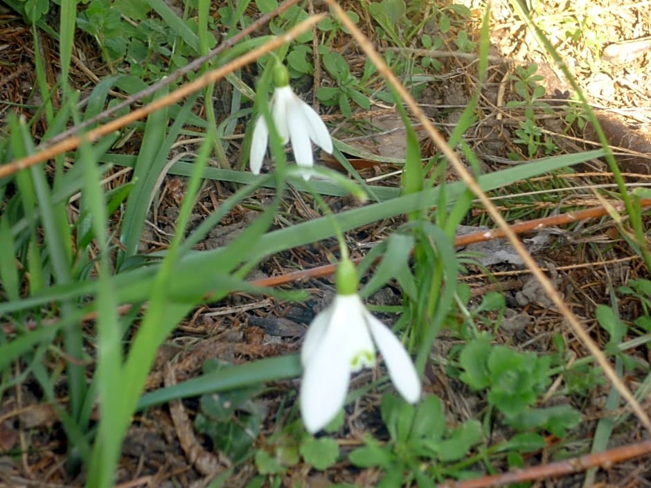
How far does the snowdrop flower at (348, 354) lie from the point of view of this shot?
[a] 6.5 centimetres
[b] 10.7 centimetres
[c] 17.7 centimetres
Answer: [c]
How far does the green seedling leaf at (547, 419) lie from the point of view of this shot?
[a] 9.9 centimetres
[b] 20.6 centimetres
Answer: [b]
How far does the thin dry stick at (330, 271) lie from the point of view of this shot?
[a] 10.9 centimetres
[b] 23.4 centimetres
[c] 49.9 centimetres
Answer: [b]
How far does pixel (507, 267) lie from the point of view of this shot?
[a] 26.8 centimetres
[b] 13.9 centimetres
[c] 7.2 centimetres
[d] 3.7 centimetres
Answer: [a]
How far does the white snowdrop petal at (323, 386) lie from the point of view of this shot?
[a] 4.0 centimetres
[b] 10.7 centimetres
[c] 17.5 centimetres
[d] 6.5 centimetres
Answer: [c]
